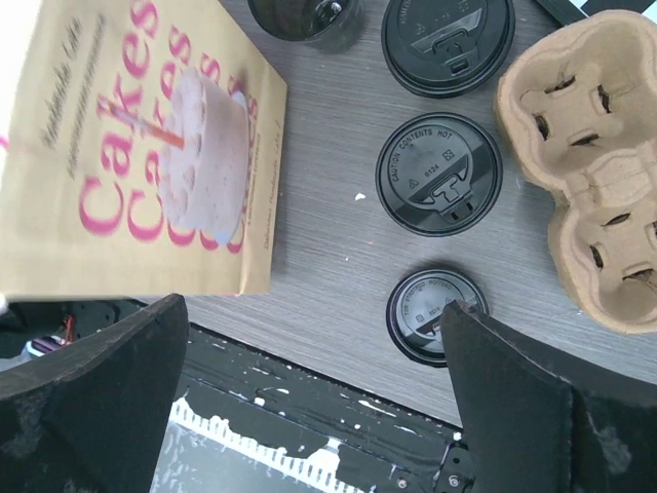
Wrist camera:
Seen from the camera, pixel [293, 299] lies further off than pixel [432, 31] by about 170 millimetres.
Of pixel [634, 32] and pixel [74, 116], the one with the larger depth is pixel [634, 32].
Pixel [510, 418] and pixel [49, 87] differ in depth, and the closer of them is pixel [510, 418].
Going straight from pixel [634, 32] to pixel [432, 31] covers 129 millimetres.
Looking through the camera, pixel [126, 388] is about 101 millimetres away.
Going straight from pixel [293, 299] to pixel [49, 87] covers 327 millimetres.
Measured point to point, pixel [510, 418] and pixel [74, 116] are 205 millimetres apart.
